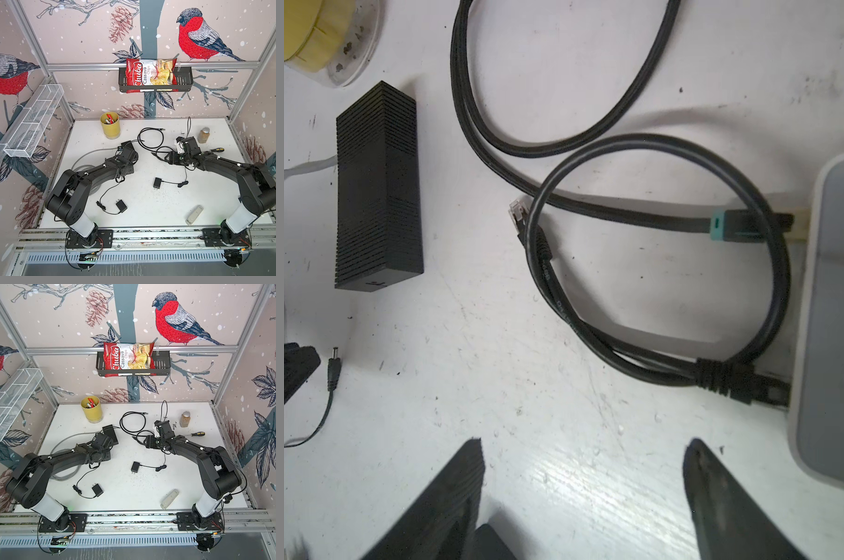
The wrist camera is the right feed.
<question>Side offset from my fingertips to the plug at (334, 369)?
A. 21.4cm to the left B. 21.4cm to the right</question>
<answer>A</answer>
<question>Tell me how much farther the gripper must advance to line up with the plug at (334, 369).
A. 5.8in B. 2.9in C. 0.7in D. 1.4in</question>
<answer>A</answer>
